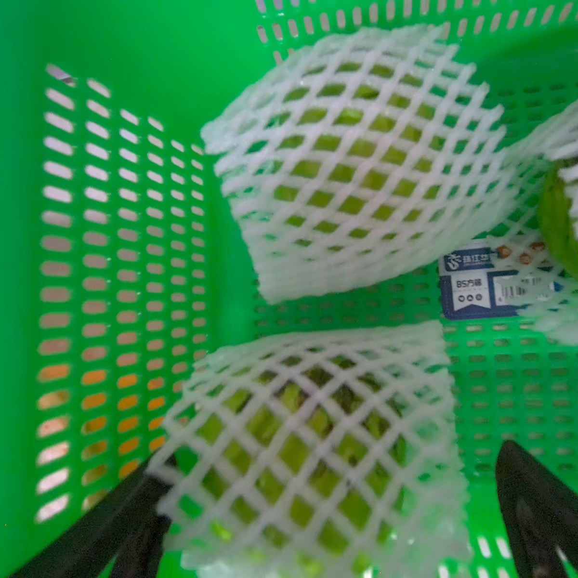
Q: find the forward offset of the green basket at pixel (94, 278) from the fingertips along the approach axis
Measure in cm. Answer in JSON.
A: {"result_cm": 3.9}
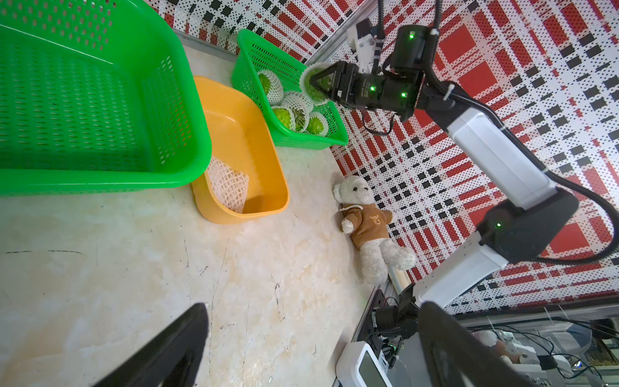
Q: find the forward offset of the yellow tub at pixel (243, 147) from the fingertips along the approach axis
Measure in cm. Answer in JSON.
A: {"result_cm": 39.1}
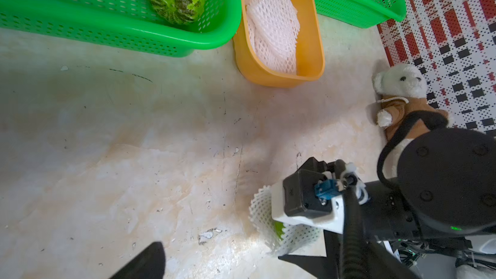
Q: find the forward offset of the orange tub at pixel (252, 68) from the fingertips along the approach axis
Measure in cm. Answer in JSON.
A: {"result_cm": 26.1}
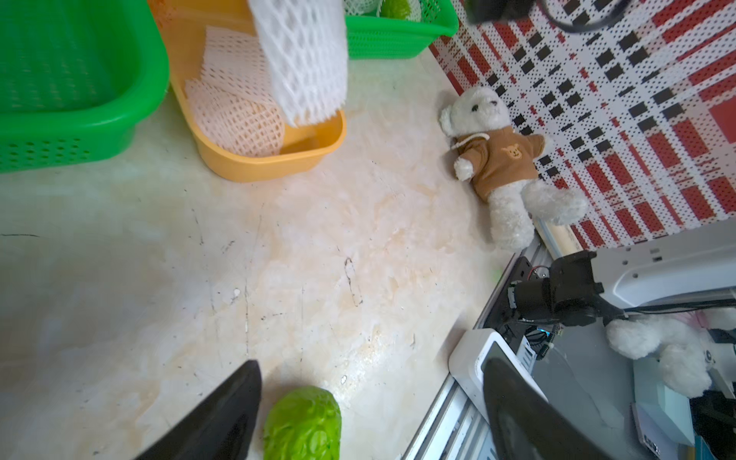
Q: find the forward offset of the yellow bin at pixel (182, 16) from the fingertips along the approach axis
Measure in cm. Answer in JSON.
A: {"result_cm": 32.5}
